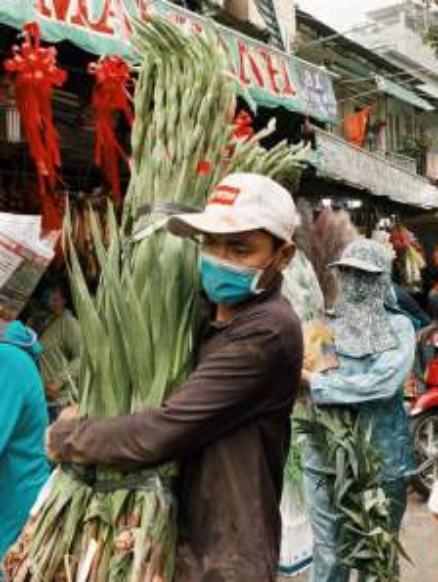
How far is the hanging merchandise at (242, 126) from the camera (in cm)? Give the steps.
Edge pixels: (244, 109), (242, 140)
Physical span: about 8.8 cm
Apparent span = sqrt((244 - 242)^2 + (140 - 109)^2) = 31 px
Focal length: about 800 px
Depth = focal length * physical span / apparent span = 800 * 8.8 / 31 = 227.1 cm
